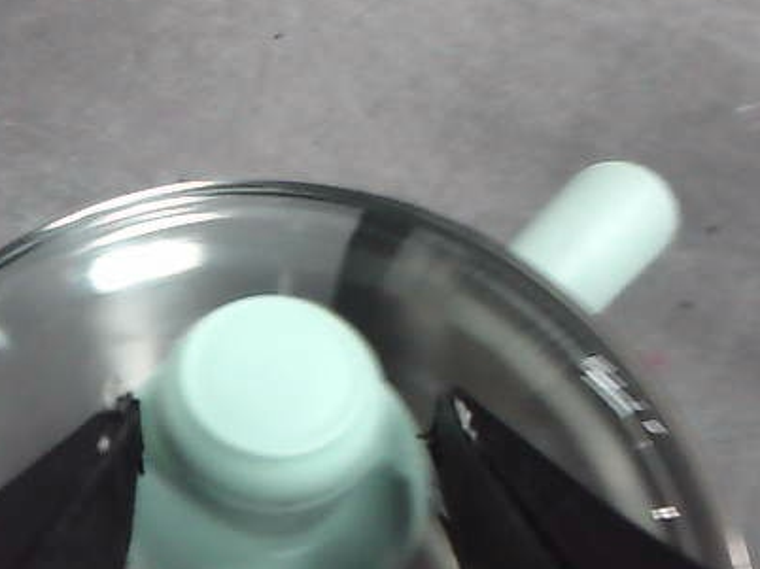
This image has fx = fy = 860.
> How far must the arm move sideways so the gripper is aligned with the lid @ (x=57, y=326)? I need it in millimetres. Just the number. Use signs: + is right.
-51
> Quick check: fingertips to the lid @ (x=57, y=326), along the approach axis, how far? I need it in millimetres. Just the number.
59
